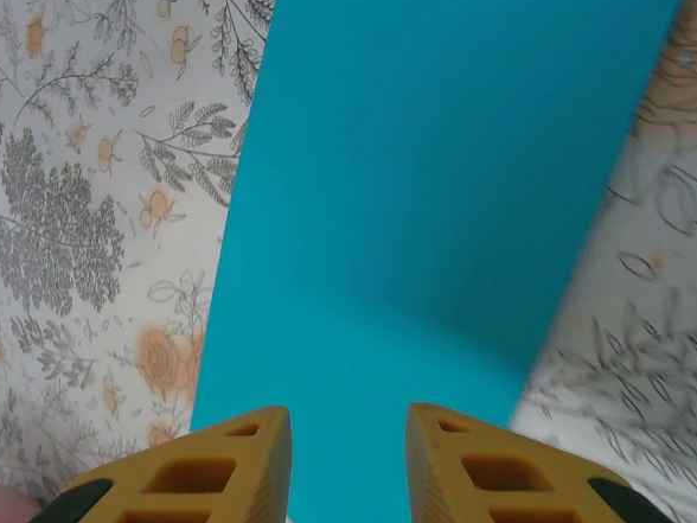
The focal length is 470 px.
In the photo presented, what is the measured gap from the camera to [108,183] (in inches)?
8.46

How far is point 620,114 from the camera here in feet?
0.31

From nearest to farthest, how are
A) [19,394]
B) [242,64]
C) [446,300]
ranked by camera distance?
[446,300], [242,64], [19,394]

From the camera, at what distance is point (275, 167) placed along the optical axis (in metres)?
0.15

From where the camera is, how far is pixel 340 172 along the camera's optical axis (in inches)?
5.21

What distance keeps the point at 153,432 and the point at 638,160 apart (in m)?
0.21

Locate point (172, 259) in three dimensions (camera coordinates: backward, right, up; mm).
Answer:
(-190, -72, 1)

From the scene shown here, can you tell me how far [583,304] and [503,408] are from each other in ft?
0.10

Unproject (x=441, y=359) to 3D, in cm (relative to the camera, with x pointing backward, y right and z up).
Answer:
(-12.0, 2.4, -2.5)

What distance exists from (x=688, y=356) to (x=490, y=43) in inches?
3.09

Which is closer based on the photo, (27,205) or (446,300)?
(446,300)

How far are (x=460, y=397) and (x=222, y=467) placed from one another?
0.07m

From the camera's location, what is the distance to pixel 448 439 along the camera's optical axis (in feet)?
0.25

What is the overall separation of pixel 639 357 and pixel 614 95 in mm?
54

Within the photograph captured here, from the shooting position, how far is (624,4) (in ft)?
0.30

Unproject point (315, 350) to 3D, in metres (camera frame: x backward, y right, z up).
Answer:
(-0.144, -0.010, -0.027)

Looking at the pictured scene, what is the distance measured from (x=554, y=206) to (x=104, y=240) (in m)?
0.20

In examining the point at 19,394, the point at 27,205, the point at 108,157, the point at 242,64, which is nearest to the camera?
the point at 242,64

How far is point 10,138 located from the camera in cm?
27.6

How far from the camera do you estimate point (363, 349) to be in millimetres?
133

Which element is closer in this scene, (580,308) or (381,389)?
(580,308)

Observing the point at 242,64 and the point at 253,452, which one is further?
the point at 242,64

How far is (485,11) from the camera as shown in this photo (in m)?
0.10
